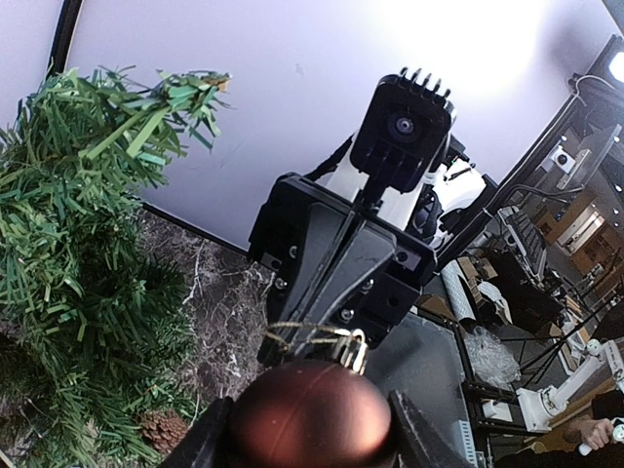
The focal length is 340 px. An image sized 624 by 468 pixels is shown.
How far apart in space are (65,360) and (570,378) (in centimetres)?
115.0

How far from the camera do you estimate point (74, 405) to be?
15.6cm

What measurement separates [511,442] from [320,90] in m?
1.048

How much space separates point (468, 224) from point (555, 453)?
0.852m

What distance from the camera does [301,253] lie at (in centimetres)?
14.3

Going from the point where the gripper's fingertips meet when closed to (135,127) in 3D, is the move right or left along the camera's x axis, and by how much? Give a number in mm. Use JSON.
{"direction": "left", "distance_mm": 43}

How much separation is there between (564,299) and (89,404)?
4.681m

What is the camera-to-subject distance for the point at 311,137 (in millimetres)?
642

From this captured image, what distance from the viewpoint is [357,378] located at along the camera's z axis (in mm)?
81

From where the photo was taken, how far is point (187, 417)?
21.2cm

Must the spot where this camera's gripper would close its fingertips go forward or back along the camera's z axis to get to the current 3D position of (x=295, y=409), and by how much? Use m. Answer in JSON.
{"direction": "back", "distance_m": 0.022}

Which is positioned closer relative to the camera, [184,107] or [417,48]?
[184,107]

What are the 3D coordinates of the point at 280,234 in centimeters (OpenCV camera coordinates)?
(-1.3, 0.0, 19.0)

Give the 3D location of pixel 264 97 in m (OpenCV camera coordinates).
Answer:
(-0.074, -0.261, 0.598)

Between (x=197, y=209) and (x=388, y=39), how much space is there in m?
0.549

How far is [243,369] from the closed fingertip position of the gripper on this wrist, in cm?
47.5

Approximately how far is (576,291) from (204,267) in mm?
5082

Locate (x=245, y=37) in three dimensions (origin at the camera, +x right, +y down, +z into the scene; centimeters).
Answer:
(-10.6, -35.9, 52.9)

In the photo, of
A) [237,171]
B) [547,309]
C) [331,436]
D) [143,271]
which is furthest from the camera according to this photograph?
[547,309]

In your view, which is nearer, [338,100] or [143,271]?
[143,271]

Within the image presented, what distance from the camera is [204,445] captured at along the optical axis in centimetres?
6.6

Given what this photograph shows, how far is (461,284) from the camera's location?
304.2cm

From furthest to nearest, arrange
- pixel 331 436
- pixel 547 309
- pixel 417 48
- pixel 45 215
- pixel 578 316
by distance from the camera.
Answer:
pixel 578 316 > pixel 547 309 > pixel 417 48 > pixel 45 215 > pixel 331 436

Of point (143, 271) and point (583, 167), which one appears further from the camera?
point (583, 167)

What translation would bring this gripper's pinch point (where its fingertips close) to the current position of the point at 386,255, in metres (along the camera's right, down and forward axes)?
(0.036, -0.044, 0.061)

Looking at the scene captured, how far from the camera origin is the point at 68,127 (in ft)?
0.267

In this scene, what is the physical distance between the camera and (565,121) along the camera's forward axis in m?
0.539
